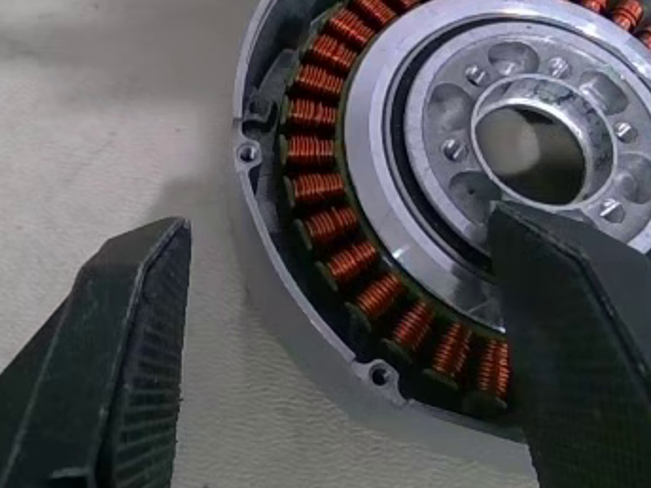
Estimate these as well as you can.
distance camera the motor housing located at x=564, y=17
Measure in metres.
It's roughly 0.129 metres from the lens.
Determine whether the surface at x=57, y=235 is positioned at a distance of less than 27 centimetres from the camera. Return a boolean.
true
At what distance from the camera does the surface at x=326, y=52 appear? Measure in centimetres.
I'd estimate 12.2 centimetres.
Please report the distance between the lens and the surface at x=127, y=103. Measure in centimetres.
Its depth is about 13.8 centimetres.
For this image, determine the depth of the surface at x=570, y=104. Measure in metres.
It's 0.126 metres away.
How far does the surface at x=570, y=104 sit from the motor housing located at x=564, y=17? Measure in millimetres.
I get 17 millimetres.
